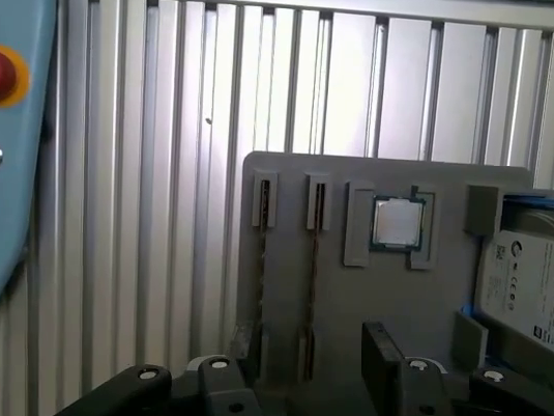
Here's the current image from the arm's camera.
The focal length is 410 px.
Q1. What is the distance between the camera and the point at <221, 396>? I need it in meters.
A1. The camera is 0.090 m from the point at <221, 396>.

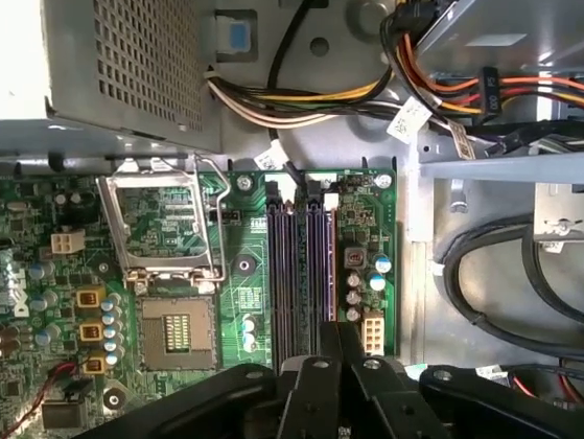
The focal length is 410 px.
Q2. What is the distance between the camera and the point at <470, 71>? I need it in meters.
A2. The camera is 0.195 m from the point at <470, 71>.

